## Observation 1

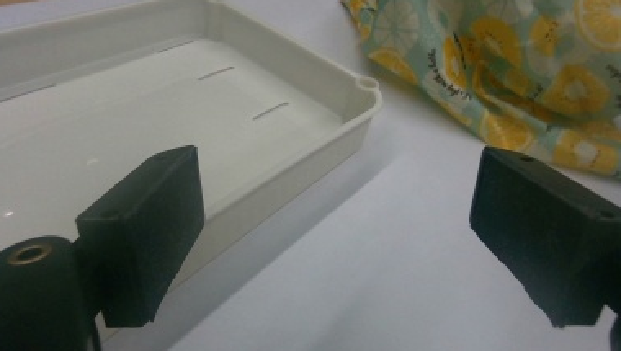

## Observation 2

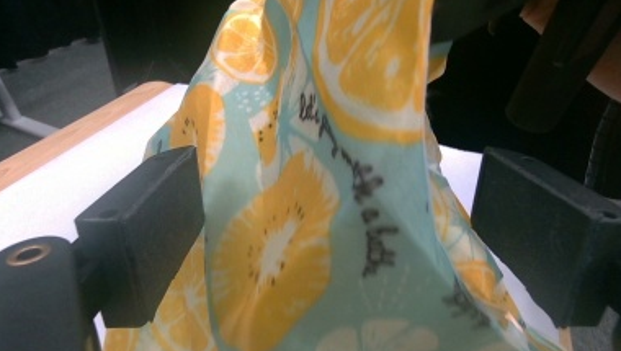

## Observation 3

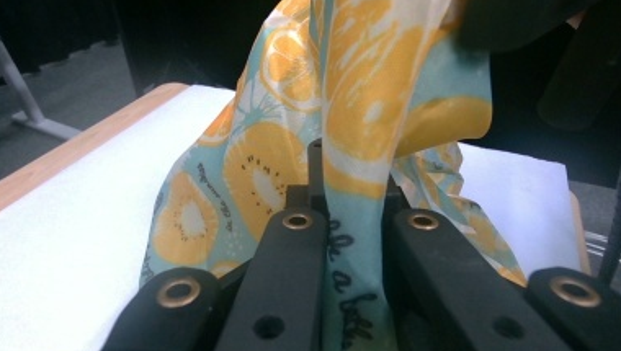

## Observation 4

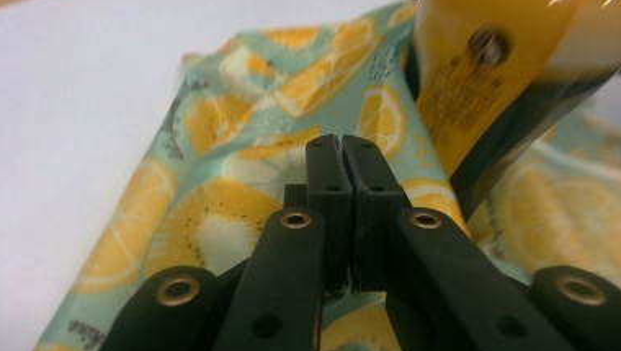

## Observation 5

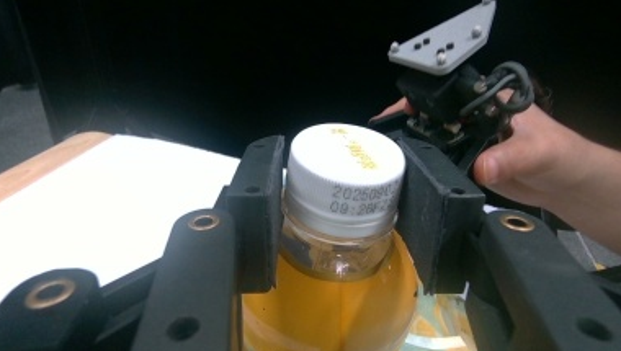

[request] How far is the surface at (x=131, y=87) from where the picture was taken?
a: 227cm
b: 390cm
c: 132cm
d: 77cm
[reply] c
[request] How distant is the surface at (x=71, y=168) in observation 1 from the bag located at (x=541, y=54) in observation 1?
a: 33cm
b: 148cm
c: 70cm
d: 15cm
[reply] a
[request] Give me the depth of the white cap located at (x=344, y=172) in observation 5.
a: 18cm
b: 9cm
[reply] b
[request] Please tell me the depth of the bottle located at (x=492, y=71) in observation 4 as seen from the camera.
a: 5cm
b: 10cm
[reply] b
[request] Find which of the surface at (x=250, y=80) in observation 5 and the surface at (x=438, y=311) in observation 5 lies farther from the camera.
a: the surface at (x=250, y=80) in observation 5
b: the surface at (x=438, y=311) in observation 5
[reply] a
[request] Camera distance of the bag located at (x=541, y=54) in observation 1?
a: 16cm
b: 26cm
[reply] b
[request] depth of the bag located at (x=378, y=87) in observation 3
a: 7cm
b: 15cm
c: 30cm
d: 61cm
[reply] a
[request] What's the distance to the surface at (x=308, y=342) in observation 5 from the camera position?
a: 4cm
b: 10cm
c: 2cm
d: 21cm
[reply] b
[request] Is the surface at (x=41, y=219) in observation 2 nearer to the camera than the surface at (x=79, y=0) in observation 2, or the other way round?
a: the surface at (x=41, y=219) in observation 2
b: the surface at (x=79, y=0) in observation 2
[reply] a
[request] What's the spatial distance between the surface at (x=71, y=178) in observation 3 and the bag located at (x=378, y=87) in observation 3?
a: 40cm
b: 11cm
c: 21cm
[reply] a
